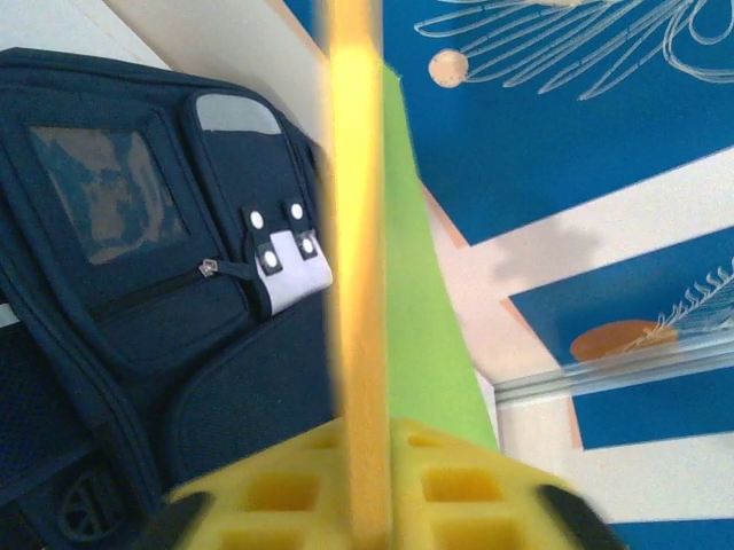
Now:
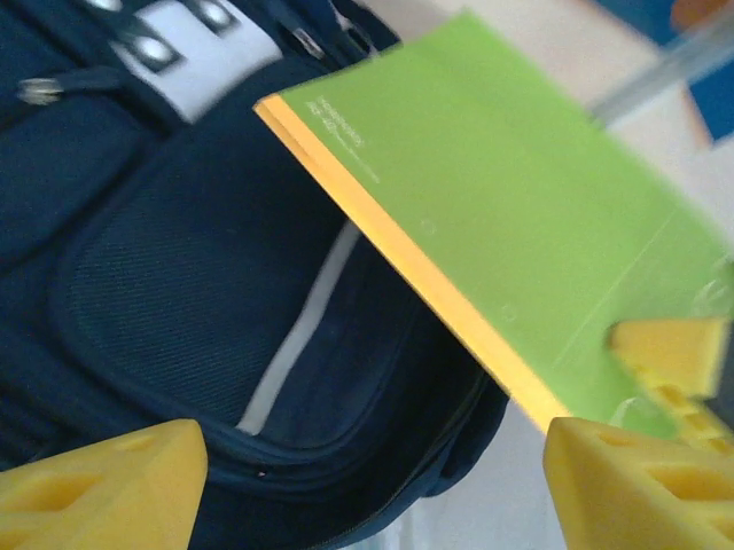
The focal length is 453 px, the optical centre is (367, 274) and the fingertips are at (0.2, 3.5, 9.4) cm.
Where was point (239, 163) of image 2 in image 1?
[294, 354]
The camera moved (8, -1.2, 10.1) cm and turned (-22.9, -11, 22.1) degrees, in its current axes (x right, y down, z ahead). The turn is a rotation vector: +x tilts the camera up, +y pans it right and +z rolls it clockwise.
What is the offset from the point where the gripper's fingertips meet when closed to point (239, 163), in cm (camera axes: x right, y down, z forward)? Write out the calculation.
Match in image 1: (294, 354)
Lens distortion: small
With the camera's turn undone = (294, 354) rotated by (22.9, 11, -22.1) degrees = (381, 179)
Disparity in x = 381 - 239 = 142 px
Pixels from centre = 381 - 367 = 14 px
Depth = (focal length * move right - pixels from centre * move ahead) / disparity = (453 * 8 - 14 * 10.1) / 142 = (3624 - 141.4) / 142 = 3482.6 / 142 = 24.5 cm
Right of the camera = (x - centre x) * depth / focal length = (239 - 367) * 24.5 / 453 = -6.9 cm
Down from the camera = (y - centre y) * depth / focal length = (163 - 274) * 24.5 / 453 = -6.0 cm
From the fingertips = (right, down, depth) - fingertips = (-6.9, -6.0, 24.5) - (0.2, 3.5, 9.4) = (-7.1, -9.5, 15.1) cm
Would the fingertips close on that exact spot? no
